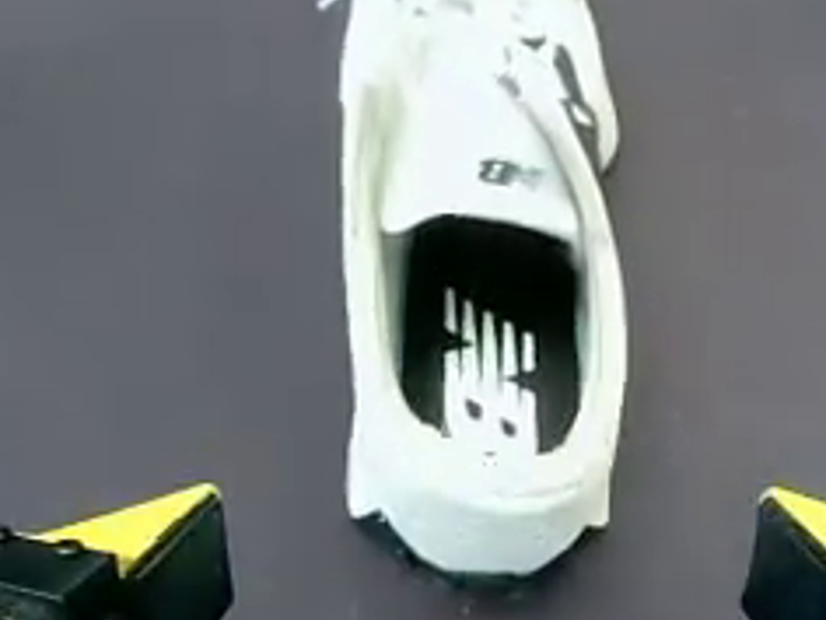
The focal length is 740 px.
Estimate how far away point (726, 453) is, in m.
0.26
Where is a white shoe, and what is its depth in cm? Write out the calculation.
Position in the image: (477, 99)
Edge pixels: (343, 231), (606, 220)
Apparent size = √((606 - 343)² + (231 - 220)²) = 263 px
Physical size ≈ 7.3 cm
Distance from the camera = focal length × physical size / apparent size = 740 × 7.3 / 263 = 20.5 cm
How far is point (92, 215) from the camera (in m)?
0.30
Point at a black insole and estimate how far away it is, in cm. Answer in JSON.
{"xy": [491, 292], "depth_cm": 24.9}
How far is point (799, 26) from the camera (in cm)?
34.6
